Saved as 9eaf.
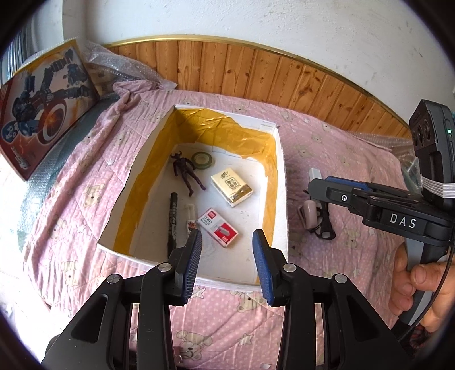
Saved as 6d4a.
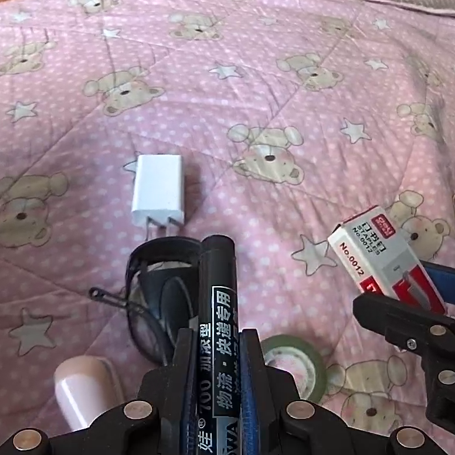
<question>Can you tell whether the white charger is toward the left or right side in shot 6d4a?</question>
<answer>left</answer>
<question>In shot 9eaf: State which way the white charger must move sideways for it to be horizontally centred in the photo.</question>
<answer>left</answer>
